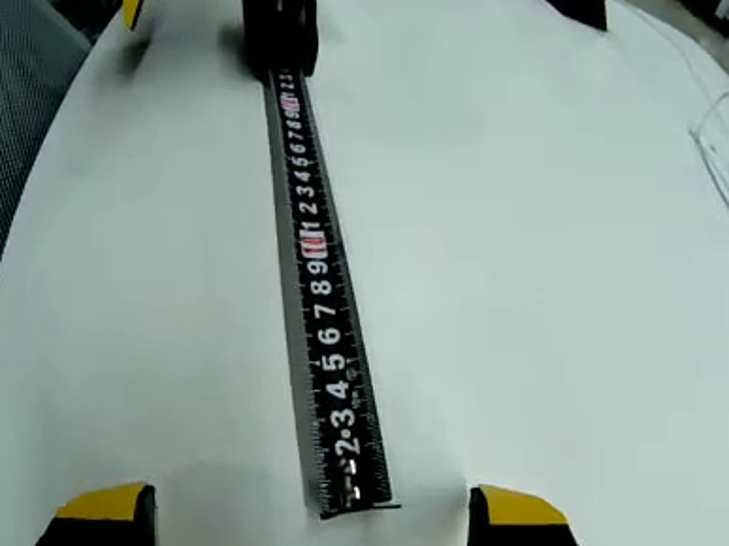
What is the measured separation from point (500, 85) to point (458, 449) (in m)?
0.23

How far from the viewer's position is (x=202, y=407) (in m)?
0.14

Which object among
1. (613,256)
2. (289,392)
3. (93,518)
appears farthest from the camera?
(613,256)

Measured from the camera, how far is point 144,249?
16.4 centimetres

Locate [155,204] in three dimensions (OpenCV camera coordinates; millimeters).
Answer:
(-103, -36, 177)

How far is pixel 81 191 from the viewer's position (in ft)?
0.58

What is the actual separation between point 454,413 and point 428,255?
6.9cm

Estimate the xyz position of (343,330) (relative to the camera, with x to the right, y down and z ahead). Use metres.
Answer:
(-0.008, 0.021, 0.148)

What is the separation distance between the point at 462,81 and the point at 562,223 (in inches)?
4.72

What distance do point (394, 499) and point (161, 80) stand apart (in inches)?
11.23

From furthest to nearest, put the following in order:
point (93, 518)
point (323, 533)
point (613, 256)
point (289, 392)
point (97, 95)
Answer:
1. point (97, 95)
2. point (613, 256)
3. point (289, 392)
4. point (323, 533)
5. point (93, 518)

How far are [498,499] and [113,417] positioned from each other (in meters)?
0.14

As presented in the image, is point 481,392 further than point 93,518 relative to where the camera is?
Yes

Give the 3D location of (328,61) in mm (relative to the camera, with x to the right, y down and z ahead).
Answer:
(-20, -144, 243)

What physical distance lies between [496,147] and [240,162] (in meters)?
0.14

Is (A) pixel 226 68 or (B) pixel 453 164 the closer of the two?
(B) pixel 453 164

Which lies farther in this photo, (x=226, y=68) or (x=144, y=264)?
(x=226, y=68)

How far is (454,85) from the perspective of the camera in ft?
0.79

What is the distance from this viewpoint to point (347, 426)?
0.13 meters

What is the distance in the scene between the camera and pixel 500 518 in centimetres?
7.7

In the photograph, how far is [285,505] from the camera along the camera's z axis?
122 millimetres

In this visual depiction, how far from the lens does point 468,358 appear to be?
0.15 metres

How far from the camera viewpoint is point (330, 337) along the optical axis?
14.6 cm
